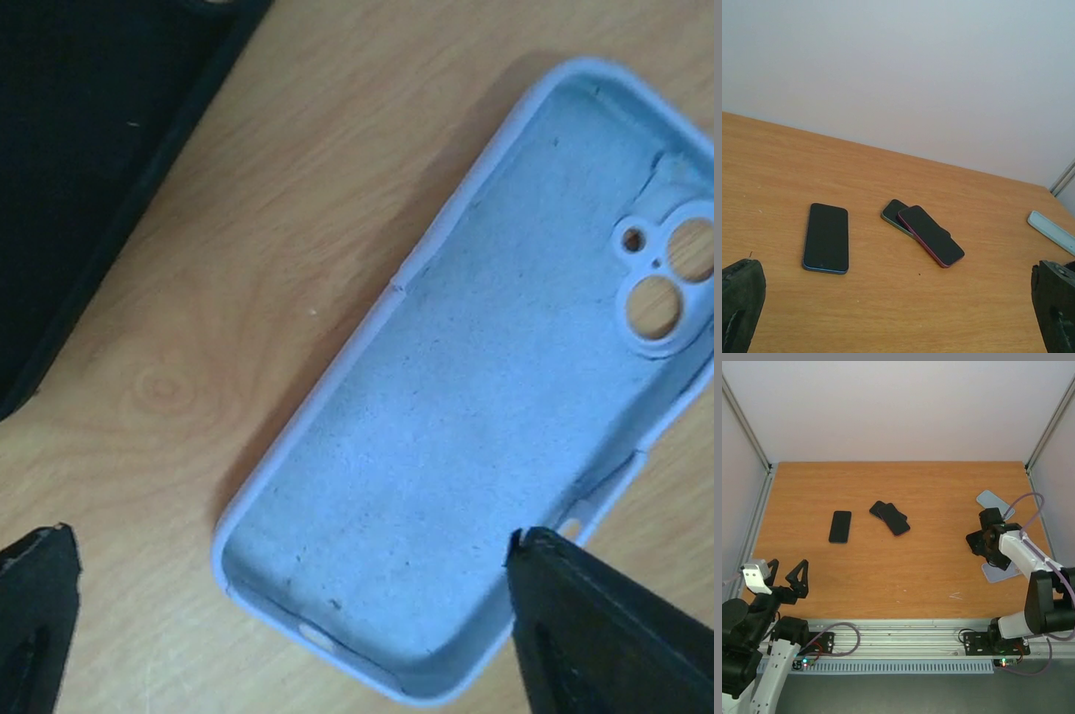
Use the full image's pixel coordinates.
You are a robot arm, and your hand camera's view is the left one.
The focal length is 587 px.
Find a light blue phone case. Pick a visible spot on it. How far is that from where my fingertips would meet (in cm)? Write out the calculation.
Where the fingertips would meet: pixel (292, 560), depth ~ 9.5 cm
Light blue phone case: pixel (503, 387), depth ~ 14.7 cm
Ahead = object depth - fingertip depth = 14.7 - 9.5 = 5.2 cm
Right of the fingertips ~ 5.3 cm
Down from the fingertips ~ -2.5 cm
Straight-line distance = sqrt(ahead**2 + right**2 + down**2) = sqrt(5.2**2 + 5.3**2 + (-2.5)**2) = 7.8 cm
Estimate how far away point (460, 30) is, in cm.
13.6
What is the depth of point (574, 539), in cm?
14.5
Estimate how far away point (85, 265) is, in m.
0.130
